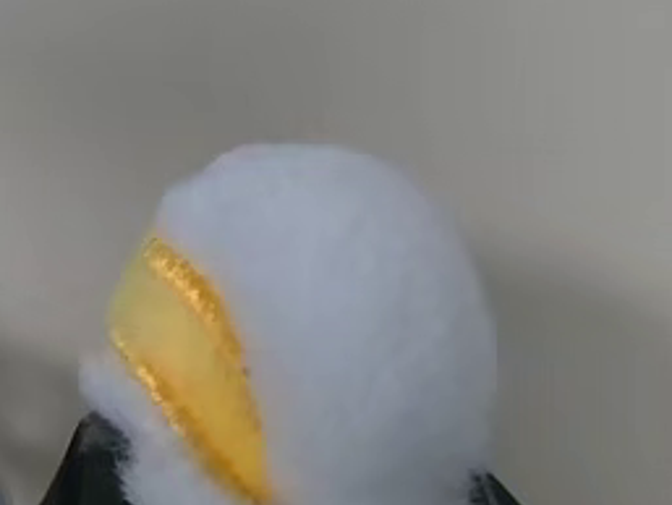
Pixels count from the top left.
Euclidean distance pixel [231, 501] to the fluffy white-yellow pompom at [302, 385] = 9 millimeters.
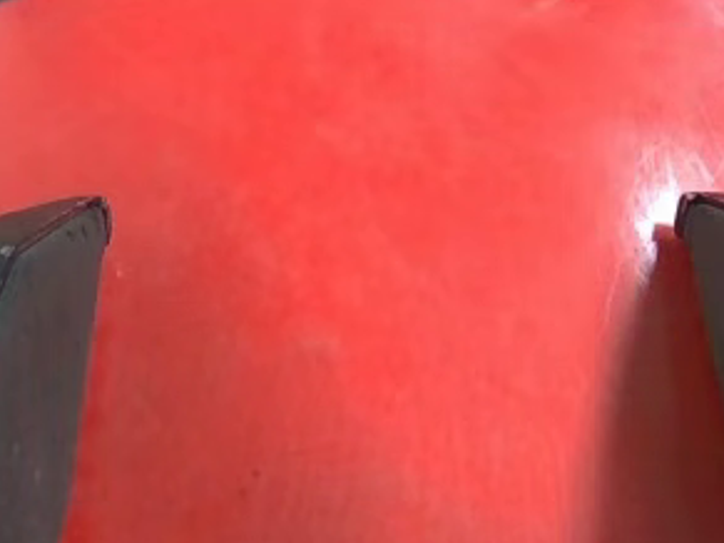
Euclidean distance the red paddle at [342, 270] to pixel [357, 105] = 22 millimeters.
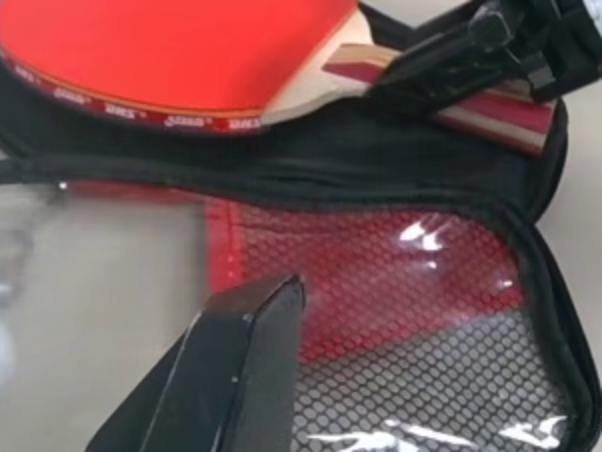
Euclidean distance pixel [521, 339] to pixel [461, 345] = 21 millimeters.
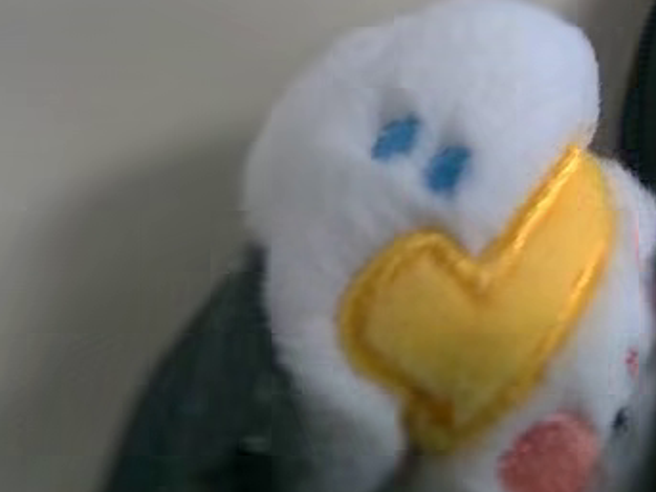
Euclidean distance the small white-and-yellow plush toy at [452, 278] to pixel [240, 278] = 25 millimeters.
